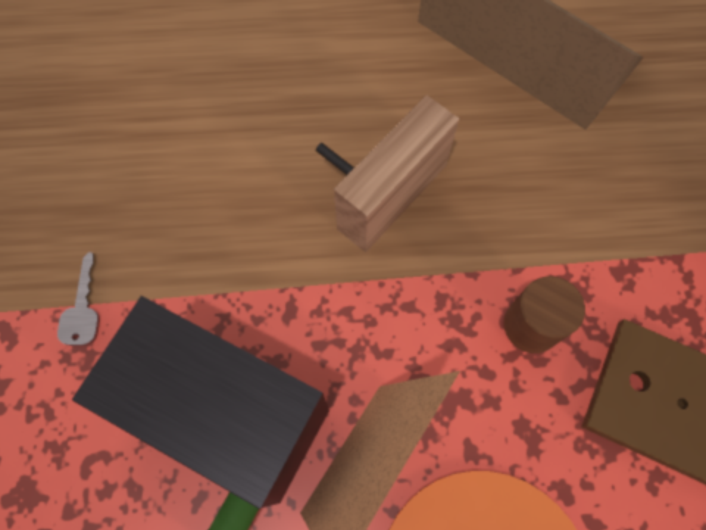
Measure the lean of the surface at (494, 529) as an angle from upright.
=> About 90°
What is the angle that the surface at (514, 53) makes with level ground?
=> About 90°
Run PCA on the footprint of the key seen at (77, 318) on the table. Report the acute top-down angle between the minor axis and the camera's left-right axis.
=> About 2°
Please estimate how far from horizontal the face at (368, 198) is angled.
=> About 0°
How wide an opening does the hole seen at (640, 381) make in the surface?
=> About 1.0 centimeters
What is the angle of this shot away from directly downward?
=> About 20°
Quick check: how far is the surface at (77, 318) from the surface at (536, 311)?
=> About 23.4 centimeters
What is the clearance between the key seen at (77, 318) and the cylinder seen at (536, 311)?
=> About 21.4 centimeters
